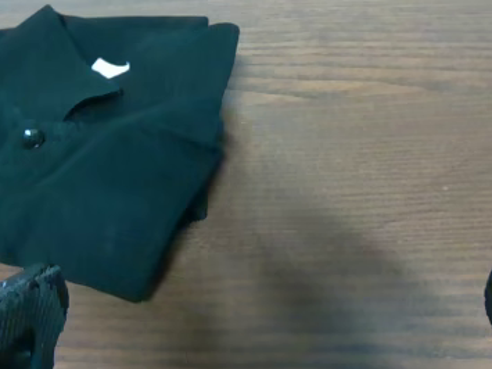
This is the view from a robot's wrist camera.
Input: Quick one: fingertip distance to the black shirt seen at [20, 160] in millimeters?
Output: 183 mm
